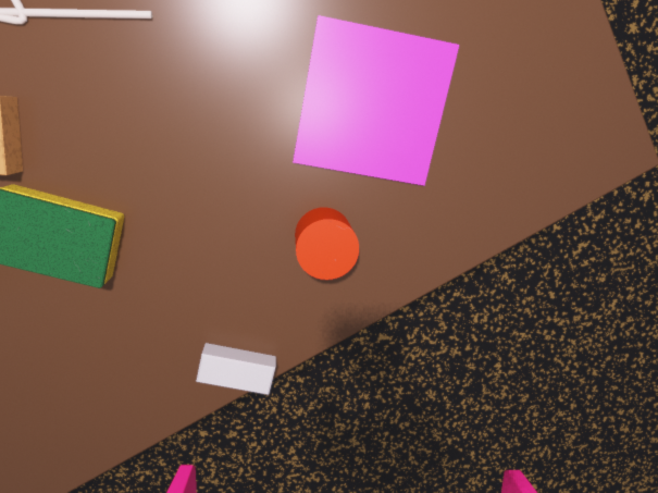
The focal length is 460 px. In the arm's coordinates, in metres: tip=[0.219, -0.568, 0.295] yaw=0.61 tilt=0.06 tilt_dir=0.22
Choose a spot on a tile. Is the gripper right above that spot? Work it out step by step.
Tile: pixel (373, 100)
Where the gripper would land: (301, 201)
Offset right in the picture ≈ 0.055 m
Offset up in the picture ≈ 0.080 m
Picture right, in the arm's axes = (cos(yaw), sin(yaw)) = (cos(0.61), sin(0.61)) = (0.820, 0.573)
Picture up, in the arm's axes = (-sin(yaw), cos(yaw)) = (-0.573, 0.820)
Move = offset right · picture right + offset up · picture up = 0.055 · (0.820, 0.573) + 0.080 · (-0.573, 0.820) = (-0.001, 0.097) m
Goal = tip + move = (0.219, -0.568) + (-0.001, 0.097) = (0.218, -0.471) m
Length of the move = √((-0.001)² + 0.097²) = 0.097 m
Lined up (within 0.02 m)? 0.097 ≥ 0.02, so no
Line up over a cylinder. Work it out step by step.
Cylinder: pixel (325, 244)
Where the gripper would land: (301, 201)
Offset right in the picture ≈ 0.018 m
Offset up in the picture ≈ -0.023 m
Picture right, in the arm's axes = (cos(yaw), sin(yaw)) = (cos(0.61), sin(0.61)) = (0.820, 0.573)
Picture up, in the arm's axes = (-sin(yaw), cos(yaw)) = (-0.573, 0.820)
Move = offset right · picture right + offset up · picture up = 0.018 · (0.820, 0.573) + (-0.023) · (-0.573, 0.820) = (0.028, -0.009) m
Goal = tip + move = (0.219, -0.568) + (0.028, -0.009) = (0.247, -0.577) m
Length of the move = √(0.028² + (-0.009)²) = 0.029 m
Lined up already (within 0.02 m)? 0.029 ≥ 0.02, so no
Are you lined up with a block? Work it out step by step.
Block: pixel (236, 368)
Where the gripper would land: (301, 201)
Offset right in the picture ≈ -0.053 m
Offset up in the picture ≈ -0.140 m
Picture right, in the arm's axes = (cos(yaw), sin(yaw)) = (cos(0.61), sin(0.61)) = (0.820, 0.573)
Picture up, in the arm's axes = (-sin(yaw), cos(yaw)) = (-0.573, 0.820)
Move = offset right · picture right + offset up · picture up = -0.053 · (0.820, 0.573) + (-0.140) · (-0.573, 0.820) = (0.037, -0.145) m
Goal = tip + move = (0.219, -0.568) + (0.037, -0.145) = (0.256, -0.713) m
Length of the move = √(0.037² + (-0.145)²) = 0.150 m
Lined up (within 0.02 m)? 0.150 ≥ 0.02, so no
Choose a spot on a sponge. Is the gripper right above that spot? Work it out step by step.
Sponge: pixel (52, 235)
Where the gripper would land: (301, 201)
Offset right in the picture ≈ -0.186 m
Offset up in the picture ≈ -0.022 m
Picture right, in the arm's axes = (cos(yaw), sin(yaw)) = (cos(0.61), sin(0.61)) = (0.820, 0.573)
Picture up, in the arm's axes = (-sin(yaw), cos(yaw)) = (-0.573, 0.820)
Move = offset right · picture right + offset up · picture up = -0.186 · (0.820, 0.573) + (-0.022) · (-0.573, 0.820) = (-0.140, -0.125) m
Goal = tip + move = (0.219, -0.568) + (-0.140, -0.125) = (0.079, -0.693) m
Length of the move = √((-0.140)² + (-0.125)²) = 0.188 m
Lined up (within 0.02 m)? 0.188 ≥ 0.02, so no
